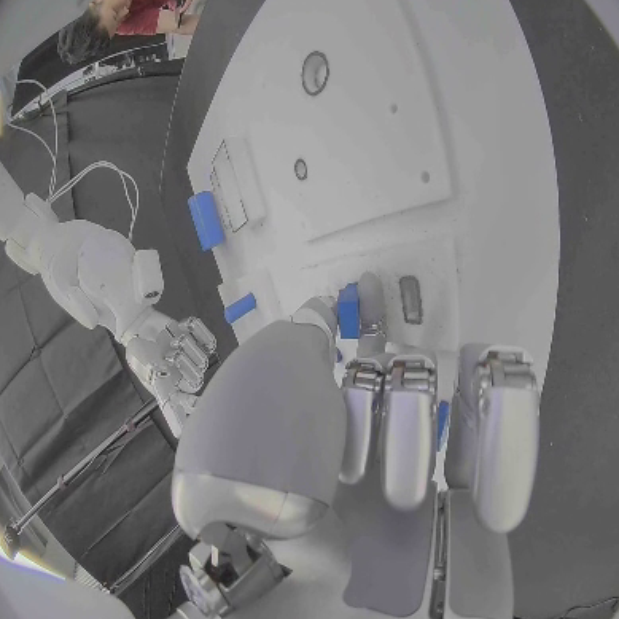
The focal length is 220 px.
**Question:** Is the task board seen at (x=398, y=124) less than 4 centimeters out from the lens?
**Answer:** no

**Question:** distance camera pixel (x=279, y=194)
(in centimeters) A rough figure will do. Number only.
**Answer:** 17

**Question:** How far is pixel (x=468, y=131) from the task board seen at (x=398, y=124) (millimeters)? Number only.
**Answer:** 34

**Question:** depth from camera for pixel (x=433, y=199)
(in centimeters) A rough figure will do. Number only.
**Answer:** 9

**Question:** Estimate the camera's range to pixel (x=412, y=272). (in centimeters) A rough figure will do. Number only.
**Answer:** 11

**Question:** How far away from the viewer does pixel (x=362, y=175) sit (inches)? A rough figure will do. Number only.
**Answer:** 4

